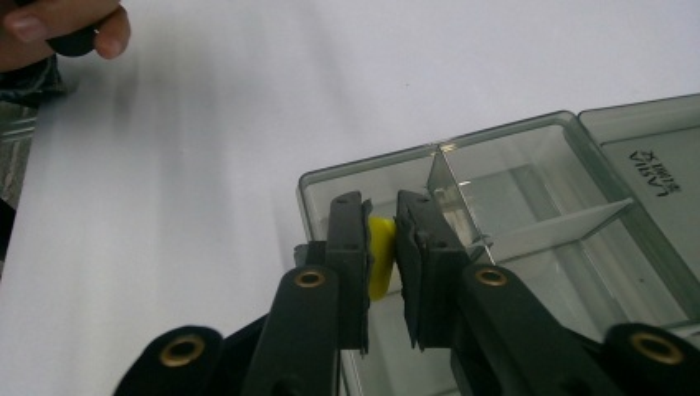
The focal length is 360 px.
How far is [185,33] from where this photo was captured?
26.9cm

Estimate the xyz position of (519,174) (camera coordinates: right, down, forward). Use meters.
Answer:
(0.093, -0.013, 0.197)

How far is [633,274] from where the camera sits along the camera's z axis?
151 millimetres

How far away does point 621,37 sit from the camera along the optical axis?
242mm

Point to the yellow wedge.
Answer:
(380, 254)

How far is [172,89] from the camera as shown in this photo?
24.3 cm

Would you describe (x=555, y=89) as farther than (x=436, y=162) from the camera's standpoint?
Yes

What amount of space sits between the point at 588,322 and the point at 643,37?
0.204 m

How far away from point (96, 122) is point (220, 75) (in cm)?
8.5

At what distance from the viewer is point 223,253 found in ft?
0.610

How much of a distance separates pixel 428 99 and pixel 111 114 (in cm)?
20.7

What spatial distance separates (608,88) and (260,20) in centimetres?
24.4

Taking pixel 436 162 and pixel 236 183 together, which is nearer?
pixel 436 162

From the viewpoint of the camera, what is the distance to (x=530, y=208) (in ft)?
0.617

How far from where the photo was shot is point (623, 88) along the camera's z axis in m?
0.221

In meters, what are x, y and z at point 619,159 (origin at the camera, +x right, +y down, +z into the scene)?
(0.132, -0.019, 0.174)

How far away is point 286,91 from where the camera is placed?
0.237 meters

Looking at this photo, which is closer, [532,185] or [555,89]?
[532,185]
